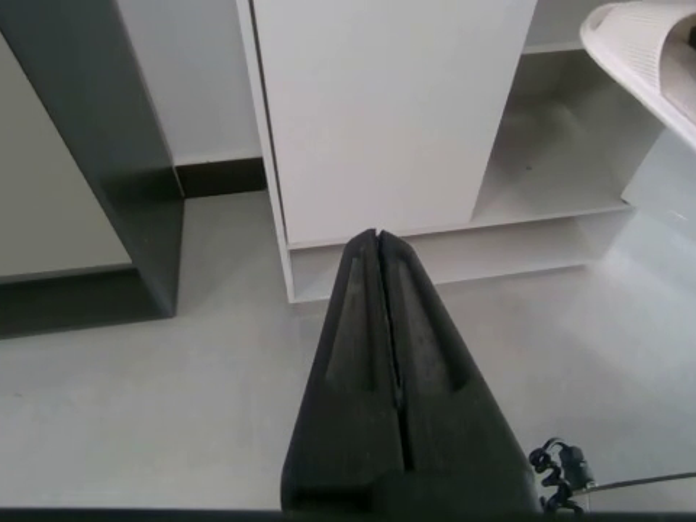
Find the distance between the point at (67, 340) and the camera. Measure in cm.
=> Around 66.2 centimetres
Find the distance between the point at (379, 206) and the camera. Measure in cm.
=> Around 57.4 centimetres
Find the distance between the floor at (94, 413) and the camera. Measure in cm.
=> Around 60.6 centimetres
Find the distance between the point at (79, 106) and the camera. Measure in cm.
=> Around 45.2 centimetres
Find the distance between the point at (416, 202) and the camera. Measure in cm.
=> Around 57.9 centimetres
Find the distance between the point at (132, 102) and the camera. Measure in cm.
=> Around 61.0 centimetres
